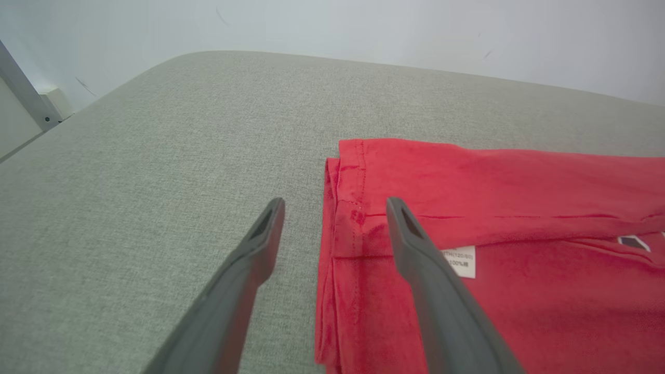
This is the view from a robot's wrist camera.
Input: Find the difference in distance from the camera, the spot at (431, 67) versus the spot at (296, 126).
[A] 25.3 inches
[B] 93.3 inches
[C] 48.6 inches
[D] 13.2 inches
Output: D
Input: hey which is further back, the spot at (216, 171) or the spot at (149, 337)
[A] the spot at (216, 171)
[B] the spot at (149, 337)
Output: A
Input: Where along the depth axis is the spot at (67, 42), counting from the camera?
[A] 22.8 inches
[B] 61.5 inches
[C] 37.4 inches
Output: A
